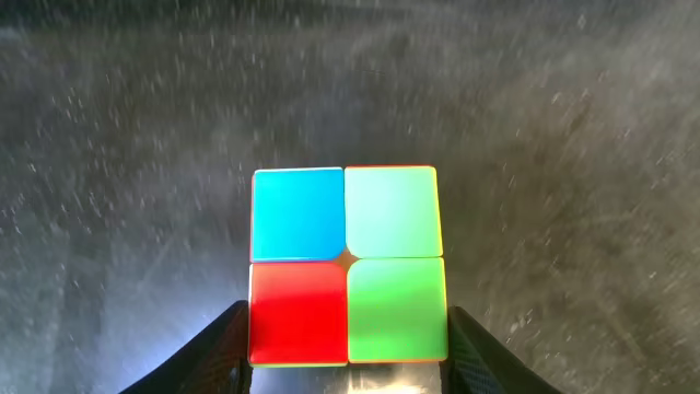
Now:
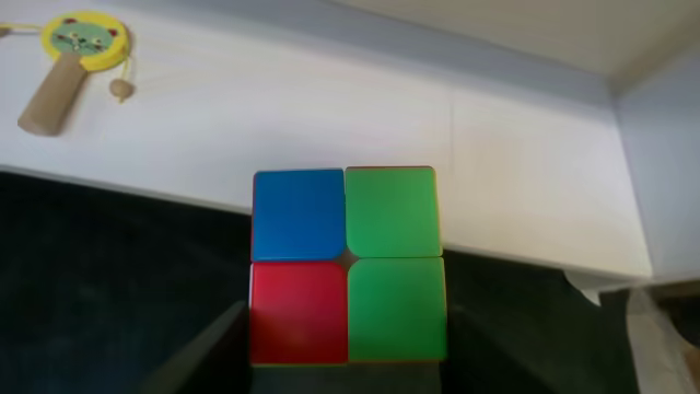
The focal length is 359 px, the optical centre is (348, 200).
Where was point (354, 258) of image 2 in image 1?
moved
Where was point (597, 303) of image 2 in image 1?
out of view
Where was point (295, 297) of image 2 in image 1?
moved
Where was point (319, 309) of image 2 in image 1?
moved
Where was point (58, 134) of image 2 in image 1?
out of view
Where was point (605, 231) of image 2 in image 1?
out of view
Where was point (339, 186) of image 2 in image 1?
moved
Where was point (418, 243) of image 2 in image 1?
moved
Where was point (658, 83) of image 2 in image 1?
out of view
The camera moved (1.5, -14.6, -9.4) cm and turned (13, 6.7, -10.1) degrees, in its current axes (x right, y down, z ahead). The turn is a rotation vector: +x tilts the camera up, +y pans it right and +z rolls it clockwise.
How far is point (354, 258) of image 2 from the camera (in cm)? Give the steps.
In image 1: it moved, so can't triangulate
Depth ~ 8.9 cm
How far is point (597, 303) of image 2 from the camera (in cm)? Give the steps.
In image 1: out of view, so can't triangulate
Depth ~ 35.2 cm
